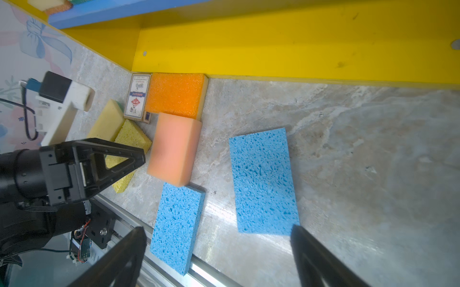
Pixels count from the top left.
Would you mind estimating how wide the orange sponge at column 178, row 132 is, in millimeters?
approximately 75mm
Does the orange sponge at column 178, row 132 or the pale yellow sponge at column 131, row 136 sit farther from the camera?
the pale yellow sponge
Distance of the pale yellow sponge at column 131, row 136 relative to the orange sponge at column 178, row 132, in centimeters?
approximately 12.2cm
